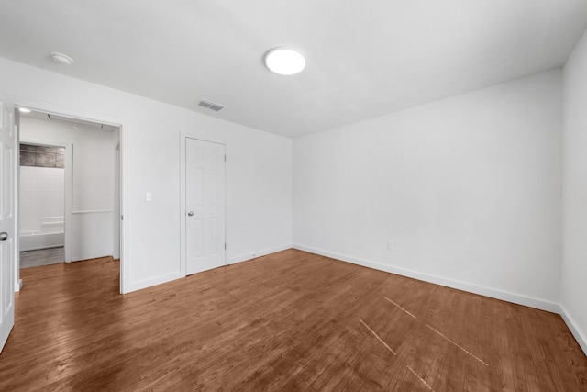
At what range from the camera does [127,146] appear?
9.23 feet

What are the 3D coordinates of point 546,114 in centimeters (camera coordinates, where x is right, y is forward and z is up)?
(276, 235, 89)

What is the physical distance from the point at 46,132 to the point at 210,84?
11.8ft

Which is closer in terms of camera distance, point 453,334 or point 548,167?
point 453,334

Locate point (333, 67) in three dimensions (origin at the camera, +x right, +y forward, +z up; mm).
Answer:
(415, 2236, 1336)

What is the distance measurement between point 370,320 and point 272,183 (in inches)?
128

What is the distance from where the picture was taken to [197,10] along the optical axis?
1.54m

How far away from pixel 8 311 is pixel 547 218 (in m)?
5.34

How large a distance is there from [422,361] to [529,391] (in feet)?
1.96

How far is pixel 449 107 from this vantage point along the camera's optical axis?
295 centimetres

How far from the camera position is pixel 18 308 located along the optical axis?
2355 mm

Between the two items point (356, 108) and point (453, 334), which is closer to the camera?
point (453, 334)

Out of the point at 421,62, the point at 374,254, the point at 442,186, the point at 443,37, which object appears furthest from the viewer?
the point at 374,254

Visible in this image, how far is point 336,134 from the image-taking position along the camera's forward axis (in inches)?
169

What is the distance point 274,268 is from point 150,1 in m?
3.46

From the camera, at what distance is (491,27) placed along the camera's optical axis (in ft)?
5.57

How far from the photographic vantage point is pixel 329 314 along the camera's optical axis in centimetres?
229

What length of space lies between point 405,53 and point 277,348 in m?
2.86

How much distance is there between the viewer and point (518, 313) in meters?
2.28

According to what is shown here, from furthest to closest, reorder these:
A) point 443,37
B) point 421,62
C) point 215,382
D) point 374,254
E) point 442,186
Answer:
point 374,254 > point 442,186 > point 421,62 > point 443,37 > point 215,382

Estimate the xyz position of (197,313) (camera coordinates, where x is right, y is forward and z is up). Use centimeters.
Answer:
(-103, 230, -126)

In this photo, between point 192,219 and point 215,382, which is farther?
point 192,219

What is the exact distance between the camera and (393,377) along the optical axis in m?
1.49
